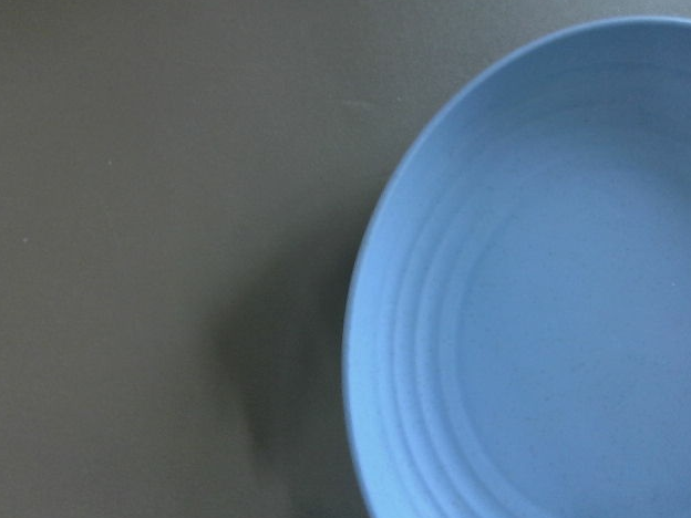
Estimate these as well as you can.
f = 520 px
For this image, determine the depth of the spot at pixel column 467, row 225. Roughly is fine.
7 in
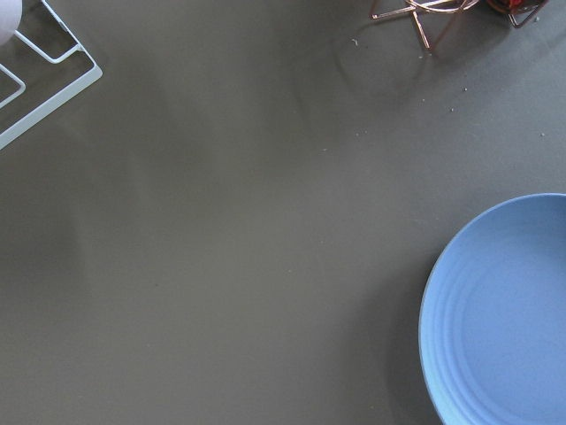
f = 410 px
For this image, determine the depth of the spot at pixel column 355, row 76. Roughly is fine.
14 in
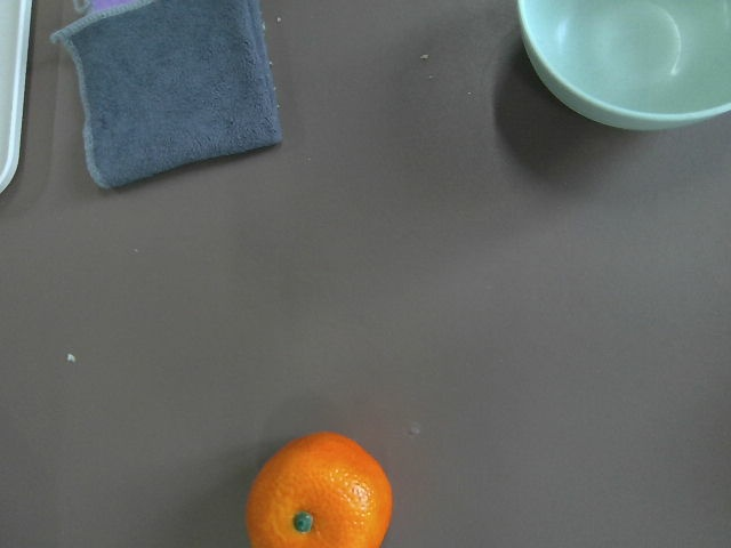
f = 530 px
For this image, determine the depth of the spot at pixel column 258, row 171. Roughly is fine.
13 in
